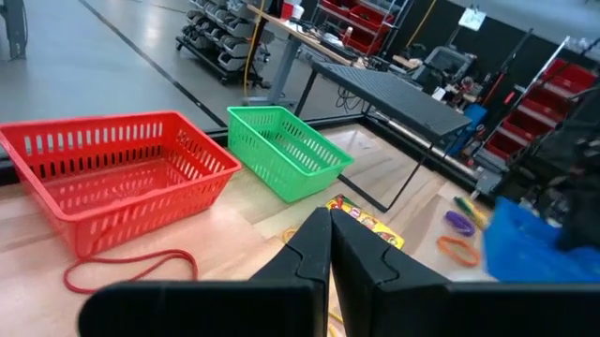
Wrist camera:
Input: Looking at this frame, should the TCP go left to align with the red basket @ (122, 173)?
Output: yep
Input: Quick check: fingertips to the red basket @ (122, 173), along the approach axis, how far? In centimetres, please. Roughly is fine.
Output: ~18 cm
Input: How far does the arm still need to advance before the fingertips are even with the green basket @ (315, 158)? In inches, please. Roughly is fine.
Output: ~13 in
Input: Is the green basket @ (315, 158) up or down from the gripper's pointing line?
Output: down
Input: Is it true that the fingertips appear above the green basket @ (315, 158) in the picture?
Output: nope
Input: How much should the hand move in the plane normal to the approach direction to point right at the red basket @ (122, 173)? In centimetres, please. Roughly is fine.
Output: 19 cm left, then 5 cm down
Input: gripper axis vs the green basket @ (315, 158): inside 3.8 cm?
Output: nope
